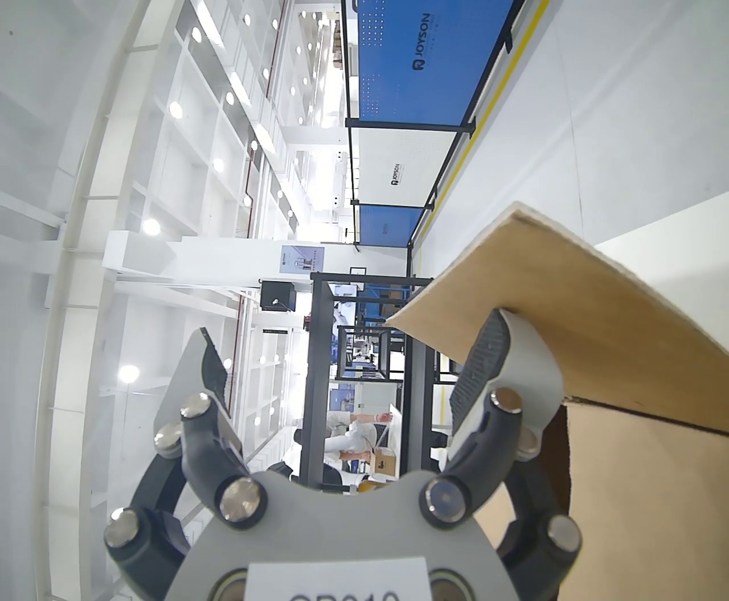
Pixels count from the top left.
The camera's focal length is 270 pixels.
| the surface at (336, 208) depth from viewpoint | 5.7 m. |
| farthest of the surface at (140, 72) and the surface at (487, 341) | The surface at (140, 72). |
| camera-to-surface at (300, 163) distance | 5.8 m. |
| depth to the surface at (629, 158) | 0.9 m. |
| true distance the surface at (336, 208) to the surface at (300, 163) | 1.3 m. |
| camera range to the surface at (69, 325) | 2.8 m. |
| the surface at (111, 465) distance from viewpoint | 3.5 m. |
